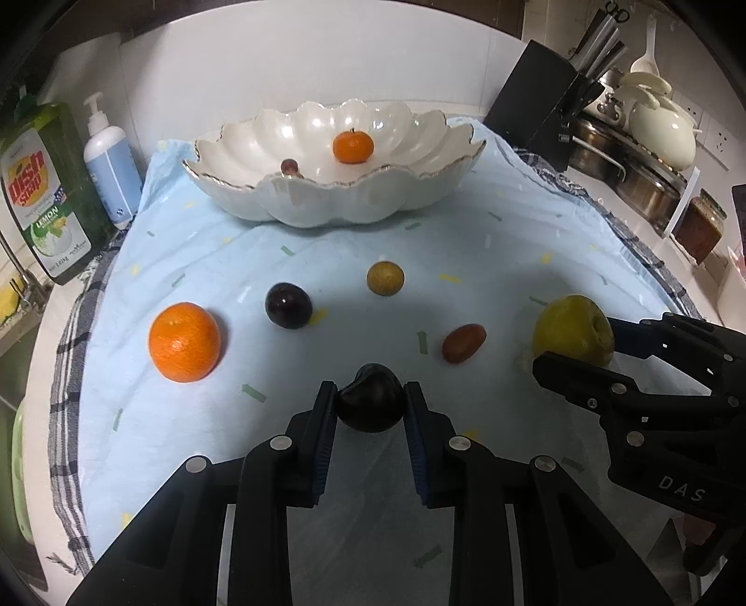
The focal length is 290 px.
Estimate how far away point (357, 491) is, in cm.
11.2
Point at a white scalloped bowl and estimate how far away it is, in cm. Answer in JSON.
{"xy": [420, 158], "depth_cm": 28.2}
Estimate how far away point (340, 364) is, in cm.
15.2
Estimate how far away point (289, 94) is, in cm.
29.6
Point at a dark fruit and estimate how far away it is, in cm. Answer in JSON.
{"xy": [288, 306], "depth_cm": 15.4}
